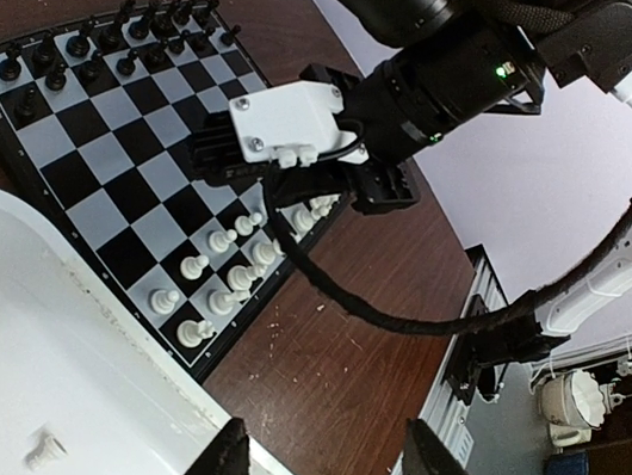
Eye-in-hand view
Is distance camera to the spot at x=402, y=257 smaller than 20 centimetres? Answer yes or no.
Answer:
no
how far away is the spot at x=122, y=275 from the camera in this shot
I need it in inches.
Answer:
roughly 9 inches
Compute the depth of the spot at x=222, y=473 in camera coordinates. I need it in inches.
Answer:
roughly 3 inches
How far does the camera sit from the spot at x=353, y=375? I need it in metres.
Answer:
roughly 0.37 metres
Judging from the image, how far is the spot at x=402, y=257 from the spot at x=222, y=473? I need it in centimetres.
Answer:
roughly 46 centimetres
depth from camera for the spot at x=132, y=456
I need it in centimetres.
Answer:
roughly 20 centimetres
